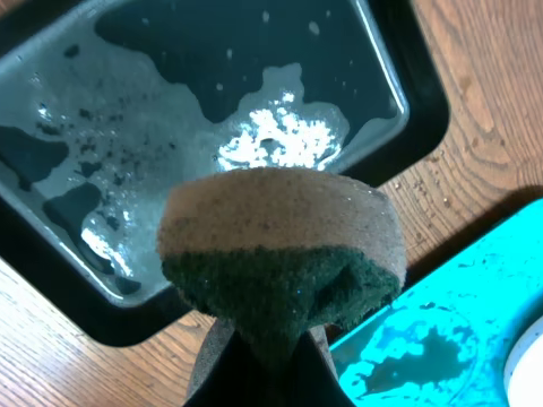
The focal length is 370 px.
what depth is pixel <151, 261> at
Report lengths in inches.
About 10.2 inches
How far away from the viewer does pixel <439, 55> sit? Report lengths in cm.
About 25.9 centimeters
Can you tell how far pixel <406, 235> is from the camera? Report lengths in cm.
About 30.6 centimeters
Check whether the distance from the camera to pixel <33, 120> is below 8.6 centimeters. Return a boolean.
False
